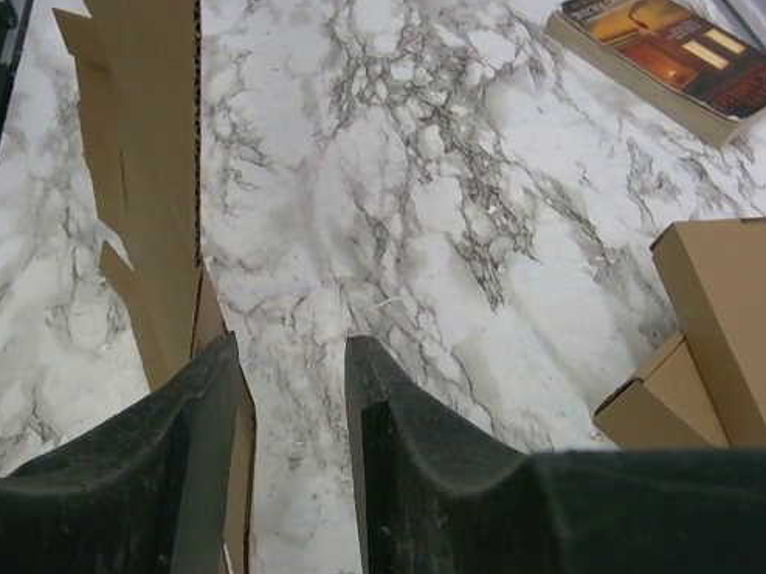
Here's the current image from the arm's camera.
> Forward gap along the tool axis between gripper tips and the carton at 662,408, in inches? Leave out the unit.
2.7
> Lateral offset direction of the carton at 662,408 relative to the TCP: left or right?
right
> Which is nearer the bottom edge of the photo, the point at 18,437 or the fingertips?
the point at 18,437
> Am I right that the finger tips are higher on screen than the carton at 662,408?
yes
